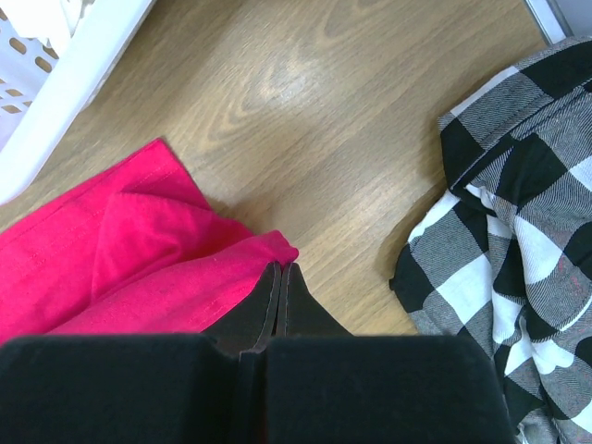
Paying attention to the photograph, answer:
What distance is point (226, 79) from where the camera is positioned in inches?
8.83

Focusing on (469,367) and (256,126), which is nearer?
(469,367)

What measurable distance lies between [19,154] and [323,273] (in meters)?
0.19

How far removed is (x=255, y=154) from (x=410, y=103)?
0.10 metres

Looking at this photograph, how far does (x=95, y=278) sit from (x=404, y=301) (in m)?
0.21

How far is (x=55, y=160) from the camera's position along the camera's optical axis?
231mm

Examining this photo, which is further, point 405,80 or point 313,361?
point 405,80

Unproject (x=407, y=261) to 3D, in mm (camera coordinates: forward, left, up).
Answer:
(241, -72, -25)

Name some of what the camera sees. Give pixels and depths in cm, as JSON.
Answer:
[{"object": "red cloth", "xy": [139, 268], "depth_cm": 24.4}]

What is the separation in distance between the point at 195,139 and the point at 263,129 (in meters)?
0.04

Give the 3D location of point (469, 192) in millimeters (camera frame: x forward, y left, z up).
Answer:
(224, -106, 19)

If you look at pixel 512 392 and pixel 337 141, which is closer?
pixel 337 141

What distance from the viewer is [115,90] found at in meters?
0.22

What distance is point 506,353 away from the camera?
0.26 metres

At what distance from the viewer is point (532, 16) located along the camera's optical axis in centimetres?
22.5

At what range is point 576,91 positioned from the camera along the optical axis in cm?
18.5

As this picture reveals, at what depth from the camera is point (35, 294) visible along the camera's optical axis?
0.25 m

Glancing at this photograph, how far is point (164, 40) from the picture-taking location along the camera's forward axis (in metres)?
0.22
